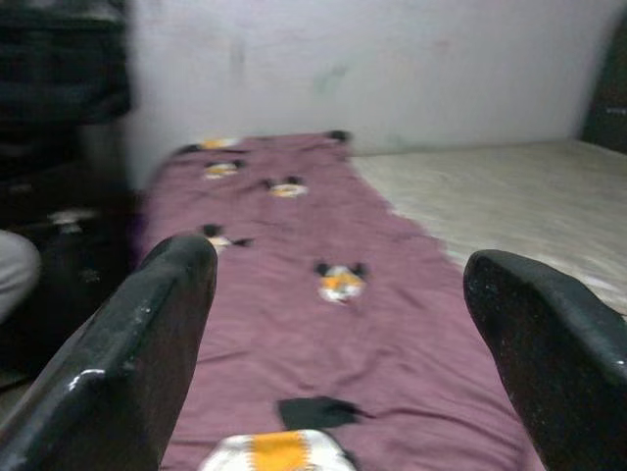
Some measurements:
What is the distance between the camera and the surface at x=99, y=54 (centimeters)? about 86.7 cm
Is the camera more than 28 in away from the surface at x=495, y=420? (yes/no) no
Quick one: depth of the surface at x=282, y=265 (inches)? about 30.7 in
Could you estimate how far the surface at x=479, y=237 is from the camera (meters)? about 0.917 m
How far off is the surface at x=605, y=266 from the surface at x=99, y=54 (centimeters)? about 117.2 cm
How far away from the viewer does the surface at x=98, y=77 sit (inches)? about 34.3 in
